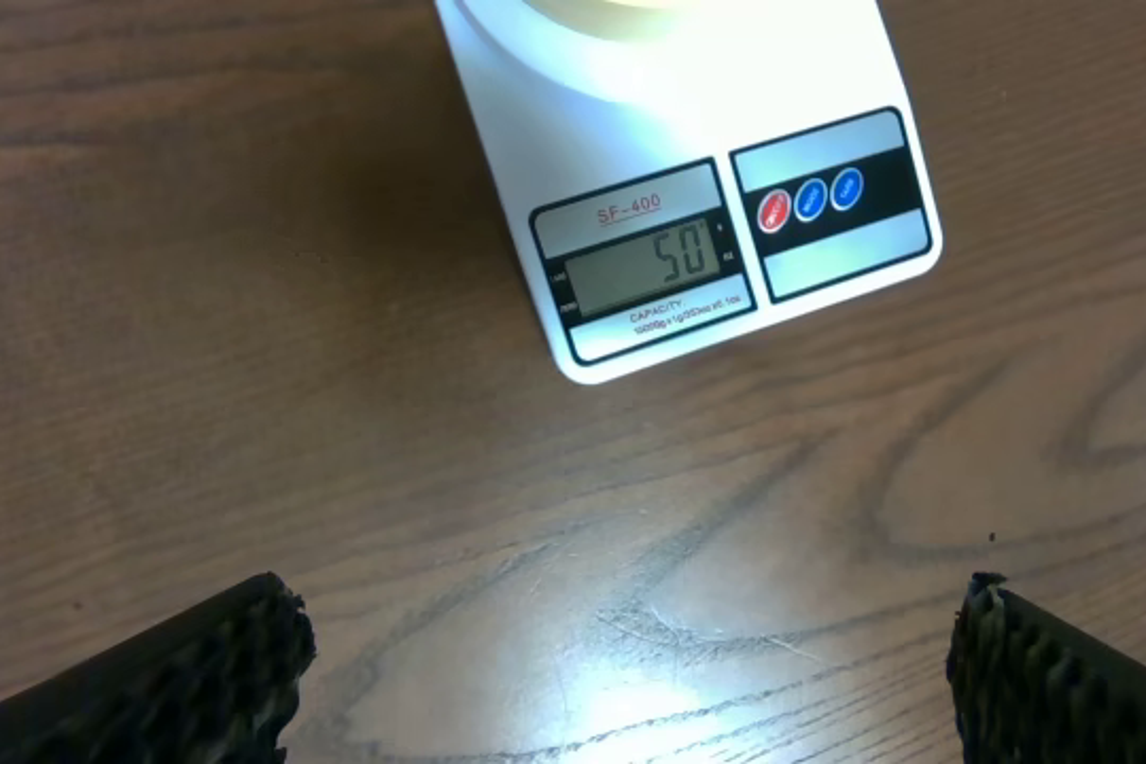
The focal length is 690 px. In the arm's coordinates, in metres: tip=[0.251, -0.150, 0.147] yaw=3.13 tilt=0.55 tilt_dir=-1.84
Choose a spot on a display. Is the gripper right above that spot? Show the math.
Display: at (663, 262)
Spot straight below the gripper: (566, 506)
Offset right in the image ~ 0.030 m
Offset up in the image ~ 0.086 m
Image right, in the arm's axes = (cos(yaw), sin(yaw)) = (cos(3.13), sin(3.13)) = (-1.000, 0.012)
Image up, in the arm's axes = (-sin(yaw), cos(yaw)) = (-0.012, -1.000)
Move = offset right * image right + offset up * image up = 0.030 * (-1.000, 0.012) + 0.086 * (-0.012, -1.000) = (-0.031, -0.086) m
New position = tip + move = (0.251, -0.150) + (-0.031, -0.086) = (0.220, -0.236) m
Length of the move = sqrt((-0.031)**2 + (-0.086)**2) = 0.091 m
Lined up (within 0.02 m)? 0.091 >= 0.02, so no
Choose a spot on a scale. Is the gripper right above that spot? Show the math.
Scale: at (701, 145)
Spot straight below the gripper: (566, 506)
Offset right in the image ~ 0.042 m
Offset up in the image ~ 0.126 m
Image right, in the arm's axes = (cos(yaw), sin(yaw)) = (cos(3.13), sin(3.13)) = (-1.000, 0.012)
Image up, in the arm's axes = (-sin(yaw), cos(yaw)) = (-0.012, -1.000)
Move = offset right * image right + offset up * image up = 0.042 * (-1.000, 0.012) + 0.126 * (-0.012, -1.000) = (-0.044, -0.125) m
New position = tip + move = (0.251, -0.150) + (-0.044, -0.125) = (0.207, -0.275) m
Length of the move = sqrt((-0.044)**2 + (-0.125)**2) = 0.133 m
Lined up (within 0.02 m)? 0.133 >= 0.02, so no
